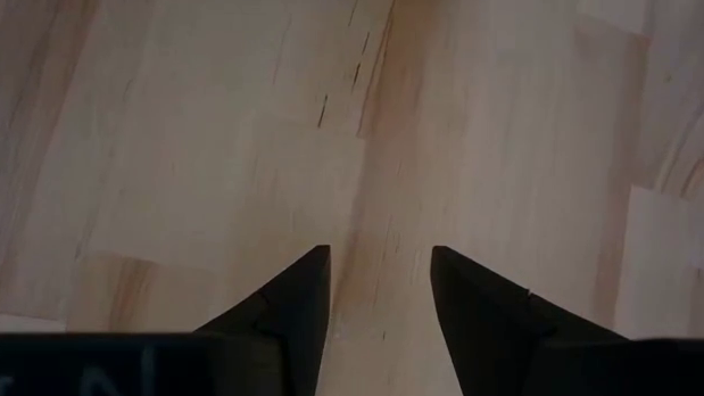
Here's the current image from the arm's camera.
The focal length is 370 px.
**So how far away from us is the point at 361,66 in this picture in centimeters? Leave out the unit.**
15.7

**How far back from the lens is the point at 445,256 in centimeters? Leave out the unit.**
9.7

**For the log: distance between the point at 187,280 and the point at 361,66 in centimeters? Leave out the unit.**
11.0

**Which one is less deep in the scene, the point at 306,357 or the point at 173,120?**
point at 306,357

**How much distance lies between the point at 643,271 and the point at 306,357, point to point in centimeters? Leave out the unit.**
18.7

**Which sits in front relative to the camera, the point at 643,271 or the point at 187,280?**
point at 187,280

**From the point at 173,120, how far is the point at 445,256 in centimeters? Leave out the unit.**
11.1

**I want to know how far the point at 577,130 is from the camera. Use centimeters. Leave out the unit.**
17.8

